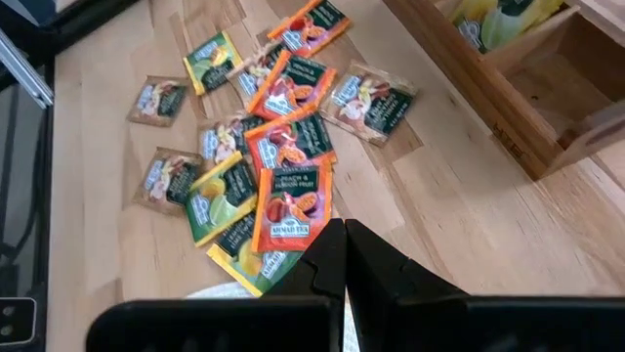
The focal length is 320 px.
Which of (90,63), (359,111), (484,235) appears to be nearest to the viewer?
(484,235)

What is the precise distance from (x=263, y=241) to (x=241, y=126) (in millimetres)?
125

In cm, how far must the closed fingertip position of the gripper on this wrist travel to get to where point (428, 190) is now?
15.3

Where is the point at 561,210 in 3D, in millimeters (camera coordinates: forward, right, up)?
(209, 163, -23)

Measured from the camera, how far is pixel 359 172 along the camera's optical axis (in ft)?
0.87

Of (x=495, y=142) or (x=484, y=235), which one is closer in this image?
(x=484, y=235)

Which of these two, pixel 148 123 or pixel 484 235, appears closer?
pixel 484 235

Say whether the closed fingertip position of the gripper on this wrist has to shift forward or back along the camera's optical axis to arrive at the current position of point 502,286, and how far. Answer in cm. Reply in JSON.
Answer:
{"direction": "forward", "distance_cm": 9.5}

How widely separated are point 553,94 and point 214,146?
0.972ft

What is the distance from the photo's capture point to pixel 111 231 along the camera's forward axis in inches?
13.03

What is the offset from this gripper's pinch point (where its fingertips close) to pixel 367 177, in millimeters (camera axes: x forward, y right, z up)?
(153, 30, 17)

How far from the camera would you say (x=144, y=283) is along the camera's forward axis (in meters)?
0.29

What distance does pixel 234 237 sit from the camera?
0.907ft

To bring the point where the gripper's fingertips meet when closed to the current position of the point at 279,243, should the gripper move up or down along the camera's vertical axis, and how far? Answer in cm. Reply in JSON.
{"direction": "down", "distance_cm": 3.7}

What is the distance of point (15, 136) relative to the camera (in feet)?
1.50

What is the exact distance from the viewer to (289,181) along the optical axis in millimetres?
281

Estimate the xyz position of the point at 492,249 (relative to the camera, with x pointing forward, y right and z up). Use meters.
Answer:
(0.214, 0.119, -0.050)

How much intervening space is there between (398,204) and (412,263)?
0.587ft

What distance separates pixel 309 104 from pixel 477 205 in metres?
0.17

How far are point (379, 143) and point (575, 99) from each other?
0.467ft

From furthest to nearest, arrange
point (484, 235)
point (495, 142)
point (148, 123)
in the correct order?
point (148, 123)
point (495, 142)
point (484, 235)

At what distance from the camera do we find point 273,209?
27.3 centimetres

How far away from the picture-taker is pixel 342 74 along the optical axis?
310mm

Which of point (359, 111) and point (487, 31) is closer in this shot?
point (487, 31)

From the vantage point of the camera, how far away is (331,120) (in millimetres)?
294

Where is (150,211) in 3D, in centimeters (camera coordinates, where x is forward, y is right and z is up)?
(32.4, -17.3, -3.7)

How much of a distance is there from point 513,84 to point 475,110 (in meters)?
0.03
